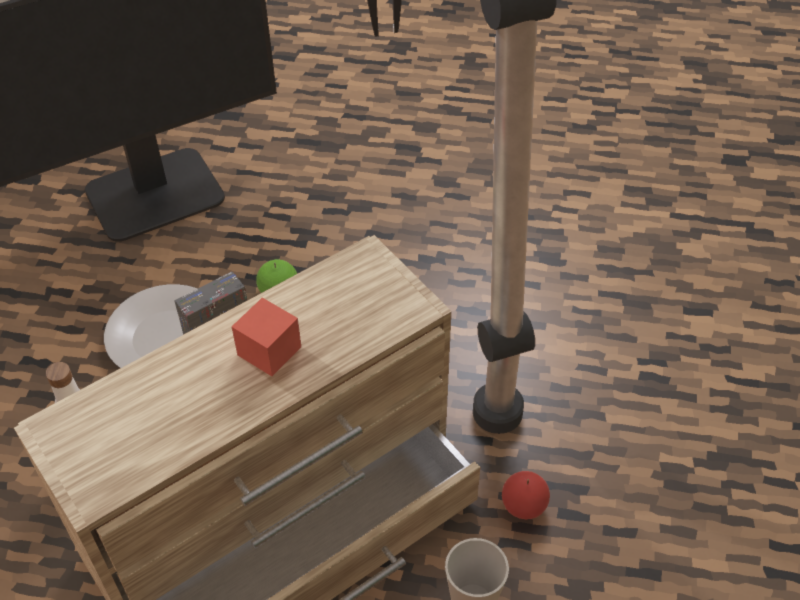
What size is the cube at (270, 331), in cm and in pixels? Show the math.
True span: about 7.8 cm
Endpoints: (244, 358), (289, 313)
Span in the image = sqrt((289 - 244)^2 + (358 - 313)^2) = 64 px
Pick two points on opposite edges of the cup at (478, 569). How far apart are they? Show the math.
True span: about 8.0 cm
Endpoints: (445, 569), (508, 569)
Span in the image = 508 - 445 = 63 px
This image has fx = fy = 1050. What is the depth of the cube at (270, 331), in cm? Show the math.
Depth = focal length * true span / span in the image = 1050 * 7.8 / 64 = 128.0 cm
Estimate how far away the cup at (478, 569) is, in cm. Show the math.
Depth = focal length * true span / span in the image = 1050 * 8.0 / 63 = 133.3 cm
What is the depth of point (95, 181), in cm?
191.4
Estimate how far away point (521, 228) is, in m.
1.29
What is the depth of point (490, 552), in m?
1.34
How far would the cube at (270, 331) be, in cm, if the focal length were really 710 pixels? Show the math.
Depth = focal length * true span / span in the image = 710 * 7.8 / 64 = 86.5 cm
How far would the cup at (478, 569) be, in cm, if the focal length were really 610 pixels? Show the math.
Depth = focal length * true span / span in the image = 610 * 8.0 / 63 = 77.5 cm
